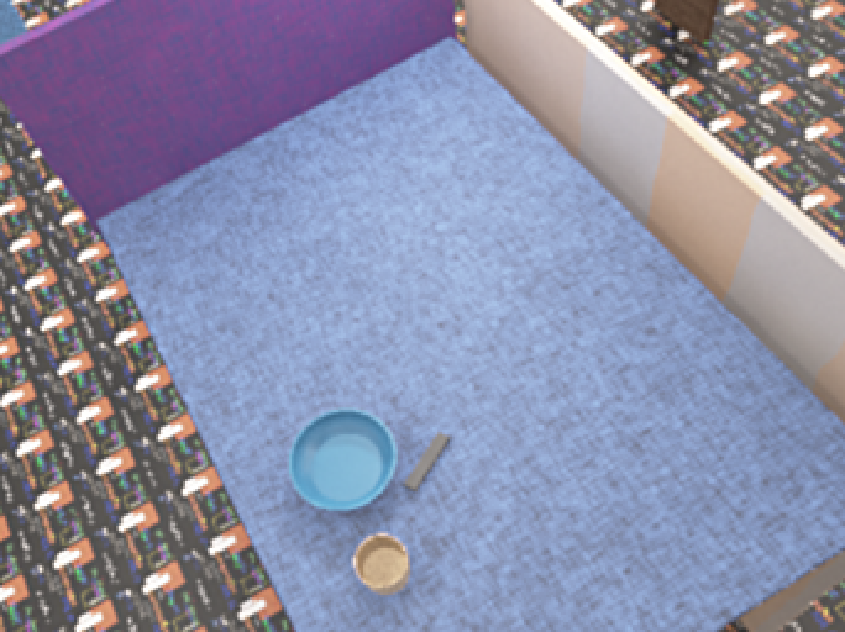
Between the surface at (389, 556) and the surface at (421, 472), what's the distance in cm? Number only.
11.7
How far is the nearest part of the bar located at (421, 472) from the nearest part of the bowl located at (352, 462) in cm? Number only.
2.0
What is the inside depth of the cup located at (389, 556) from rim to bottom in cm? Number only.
4.3
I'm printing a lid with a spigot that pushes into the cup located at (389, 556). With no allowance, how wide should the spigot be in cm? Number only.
6.2
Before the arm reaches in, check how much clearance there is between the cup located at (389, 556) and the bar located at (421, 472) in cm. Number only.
7.7
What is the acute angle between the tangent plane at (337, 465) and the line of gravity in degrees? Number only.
90
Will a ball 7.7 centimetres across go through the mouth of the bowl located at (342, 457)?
Yes
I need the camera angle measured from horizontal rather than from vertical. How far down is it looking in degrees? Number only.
57
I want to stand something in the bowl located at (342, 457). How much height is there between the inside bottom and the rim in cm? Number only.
3.1
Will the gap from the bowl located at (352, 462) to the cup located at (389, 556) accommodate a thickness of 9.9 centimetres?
No
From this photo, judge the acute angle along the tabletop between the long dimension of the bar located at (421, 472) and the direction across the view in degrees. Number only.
58
